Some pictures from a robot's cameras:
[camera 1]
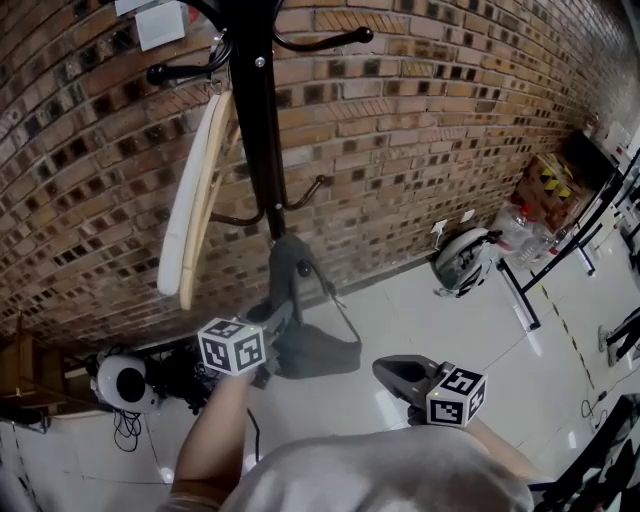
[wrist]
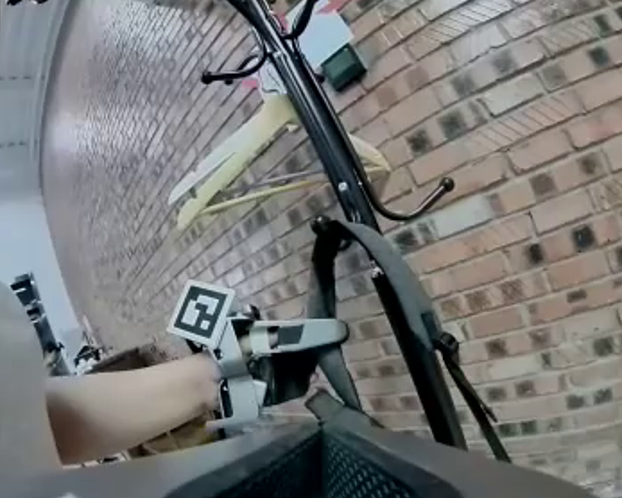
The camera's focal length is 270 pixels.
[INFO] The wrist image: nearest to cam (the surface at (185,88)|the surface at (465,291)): the surface at (465,291)
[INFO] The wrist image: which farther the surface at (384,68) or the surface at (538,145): the surface at (384,68)
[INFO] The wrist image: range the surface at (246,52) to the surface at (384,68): 0.463 meters
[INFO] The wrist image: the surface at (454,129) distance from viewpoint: 0.491 meters
